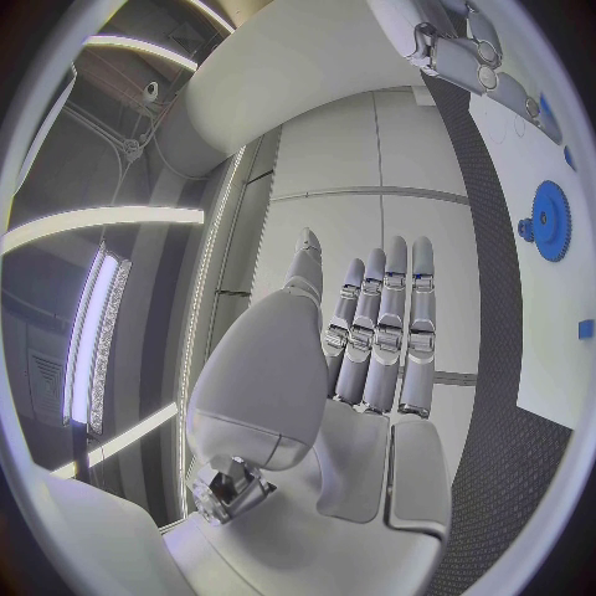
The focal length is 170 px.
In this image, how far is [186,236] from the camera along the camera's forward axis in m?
1.577

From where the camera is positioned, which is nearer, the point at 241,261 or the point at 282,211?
the point at 282,211

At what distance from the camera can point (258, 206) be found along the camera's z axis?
1708 mm

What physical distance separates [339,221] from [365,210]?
0.178 m

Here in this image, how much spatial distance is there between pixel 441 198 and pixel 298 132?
1.278 metres

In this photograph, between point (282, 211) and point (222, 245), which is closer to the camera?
point (282, 211)

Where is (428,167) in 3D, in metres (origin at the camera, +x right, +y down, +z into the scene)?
(0.849, -0.713, 0.783)

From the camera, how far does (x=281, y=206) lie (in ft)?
4.068

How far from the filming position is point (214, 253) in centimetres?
169.1

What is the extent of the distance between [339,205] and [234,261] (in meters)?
1.245

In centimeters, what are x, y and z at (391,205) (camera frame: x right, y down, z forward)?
(56.4, -47.7, 88.9)

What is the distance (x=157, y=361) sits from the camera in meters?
1.333

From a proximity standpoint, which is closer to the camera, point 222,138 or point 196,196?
point 222,138

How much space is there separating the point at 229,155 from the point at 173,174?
0.652 meters

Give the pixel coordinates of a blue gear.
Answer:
(546, 220)

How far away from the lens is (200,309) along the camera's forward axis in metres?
1.583

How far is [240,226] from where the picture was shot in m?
1.806

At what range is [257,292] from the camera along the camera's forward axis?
1.226 metres
